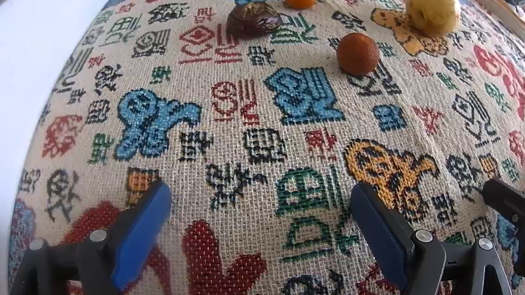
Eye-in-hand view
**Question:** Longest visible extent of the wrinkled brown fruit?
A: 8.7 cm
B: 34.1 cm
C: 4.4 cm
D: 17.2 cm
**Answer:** C

